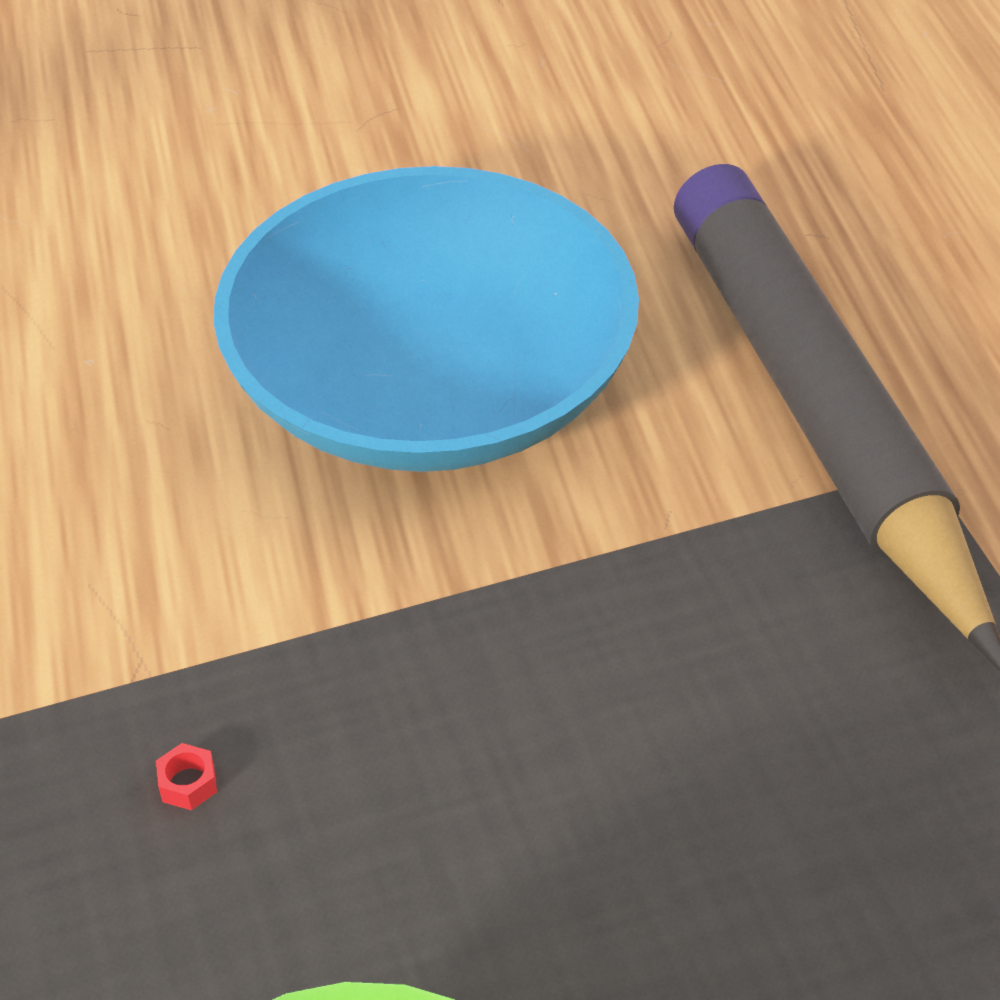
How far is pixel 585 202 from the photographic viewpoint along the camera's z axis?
17.22 inches

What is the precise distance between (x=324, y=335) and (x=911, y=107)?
6.50 inches

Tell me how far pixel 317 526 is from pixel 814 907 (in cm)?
12.4

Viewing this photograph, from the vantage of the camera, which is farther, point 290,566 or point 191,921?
point 290,566

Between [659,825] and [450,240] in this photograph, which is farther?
[450,240]

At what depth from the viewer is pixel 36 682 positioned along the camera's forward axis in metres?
0.345

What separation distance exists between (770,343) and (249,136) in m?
0.149

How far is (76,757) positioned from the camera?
1.094 ft

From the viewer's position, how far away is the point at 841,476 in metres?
0.362

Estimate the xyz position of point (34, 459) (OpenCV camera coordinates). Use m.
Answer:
(-0.096, -0.008, 0.383)

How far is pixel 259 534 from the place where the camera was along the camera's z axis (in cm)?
36.9

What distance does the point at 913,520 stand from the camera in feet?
1.143

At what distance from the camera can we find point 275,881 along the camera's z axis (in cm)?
31.6

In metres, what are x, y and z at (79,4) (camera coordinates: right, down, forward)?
(-0.113, -0.133, 0.495)

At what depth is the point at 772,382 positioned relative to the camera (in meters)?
0.396

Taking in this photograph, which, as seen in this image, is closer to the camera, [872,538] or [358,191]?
[872,538]

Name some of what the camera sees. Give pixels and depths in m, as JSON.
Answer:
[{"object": "nut", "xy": [180, 763], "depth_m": 0.330}, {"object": "bowl", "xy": [426, 316], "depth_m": 0.405}]

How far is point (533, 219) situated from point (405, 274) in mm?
31
